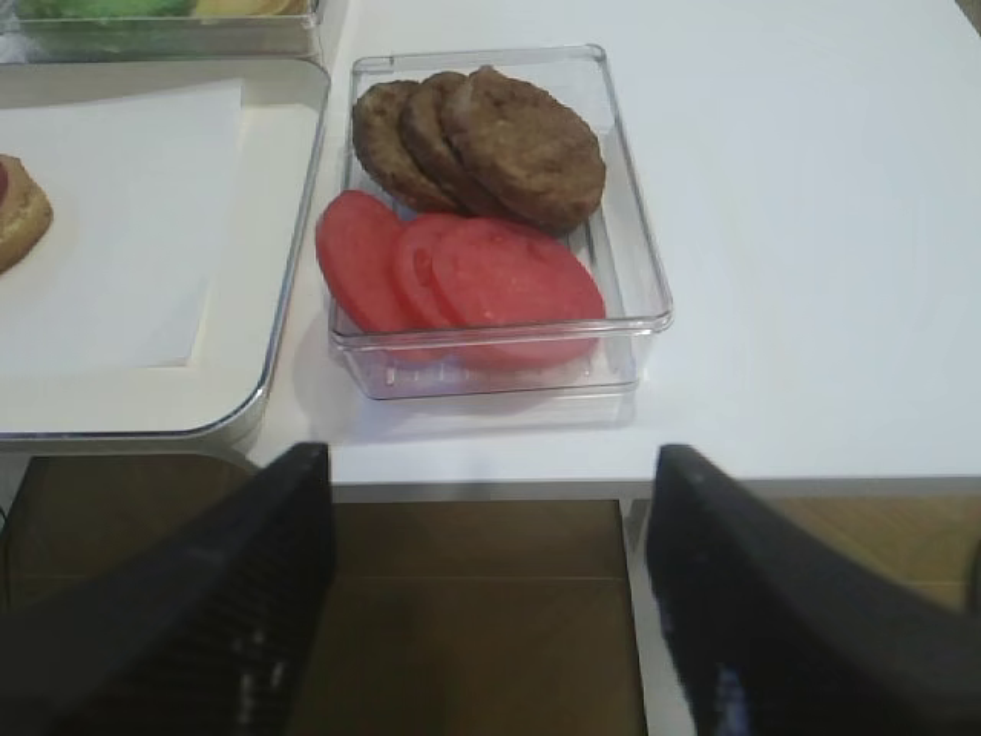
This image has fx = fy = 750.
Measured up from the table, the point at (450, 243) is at 3.9 centimetres.
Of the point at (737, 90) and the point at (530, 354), the point at (737, 90) is lower.
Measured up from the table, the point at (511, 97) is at 4.8 centimetres.
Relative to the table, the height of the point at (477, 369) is 2.1 centimetres.
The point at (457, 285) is 4.1 centimetres above the table.
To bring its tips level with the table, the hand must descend 16.1 centimetres.
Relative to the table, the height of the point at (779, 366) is 0.0 centimetres.
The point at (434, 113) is 5.6 centimetres above the table.
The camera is 27.4 centimetres above the table.
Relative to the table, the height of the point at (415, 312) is 4.1 centimetres.
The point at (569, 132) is 3.2 centimetres above the table.
